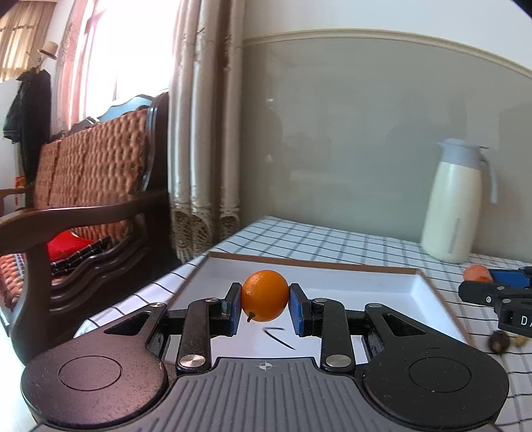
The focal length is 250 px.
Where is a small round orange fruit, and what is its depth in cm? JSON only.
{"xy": [265, 295], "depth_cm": 13.2}
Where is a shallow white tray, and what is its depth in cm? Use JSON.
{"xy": [352, 282], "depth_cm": 35.0}
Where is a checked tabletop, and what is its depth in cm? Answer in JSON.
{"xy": [299, 238], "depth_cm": 56.8}
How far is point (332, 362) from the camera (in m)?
0.060
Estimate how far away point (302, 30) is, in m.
0.546
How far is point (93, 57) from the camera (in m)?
1.133
